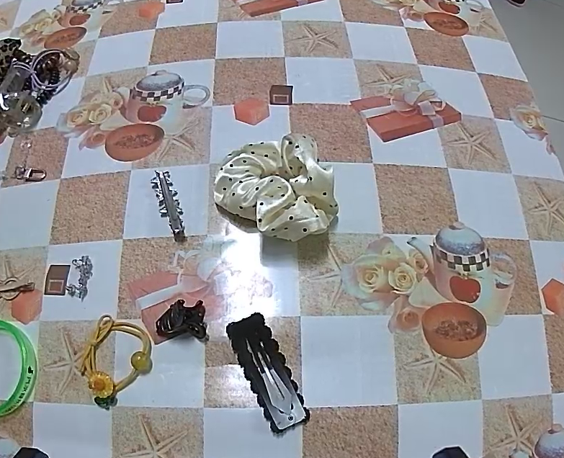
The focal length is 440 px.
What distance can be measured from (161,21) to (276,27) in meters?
0.125

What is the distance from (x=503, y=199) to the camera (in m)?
0.353

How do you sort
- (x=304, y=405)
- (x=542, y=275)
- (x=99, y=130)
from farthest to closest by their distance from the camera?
(x=99, y=130) > (x=542, y=275) > (x=304, y=405)

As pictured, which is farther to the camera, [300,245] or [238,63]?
[238,63]

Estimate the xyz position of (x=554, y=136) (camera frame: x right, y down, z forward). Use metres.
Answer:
(0.847, -0.334, 1.184)

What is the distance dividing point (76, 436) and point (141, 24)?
42.0 centimetres

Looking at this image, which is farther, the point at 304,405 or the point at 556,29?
the point at 556,29

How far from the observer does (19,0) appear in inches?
18.72

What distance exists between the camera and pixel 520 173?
1.199 feet

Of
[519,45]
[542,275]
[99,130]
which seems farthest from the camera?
[519,45]

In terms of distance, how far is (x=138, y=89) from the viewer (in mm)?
398

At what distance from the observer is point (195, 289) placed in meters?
0.313

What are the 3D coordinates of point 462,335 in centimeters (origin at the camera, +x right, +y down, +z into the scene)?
(13.5, 7.3, 30.2)

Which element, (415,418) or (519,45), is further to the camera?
(519,45)

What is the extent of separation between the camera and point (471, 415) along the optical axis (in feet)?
0.904

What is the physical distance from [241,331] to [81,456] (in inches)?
5.78

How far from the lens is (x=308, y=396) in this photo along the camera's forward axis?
0.920 ft

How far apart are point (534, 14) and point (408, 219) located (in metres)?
1.712

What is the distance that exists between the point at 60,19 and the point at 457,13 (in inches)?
18.42

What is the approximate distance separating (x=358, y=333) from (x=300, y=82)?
23.6 centimetres

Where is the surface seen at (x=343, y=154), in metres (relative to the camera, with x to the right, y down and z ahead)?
(0.052, -0.063, 0.366)

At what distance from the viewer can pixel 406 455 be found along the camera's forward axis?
263 mm

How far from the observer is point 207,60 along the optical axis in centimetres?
41.3
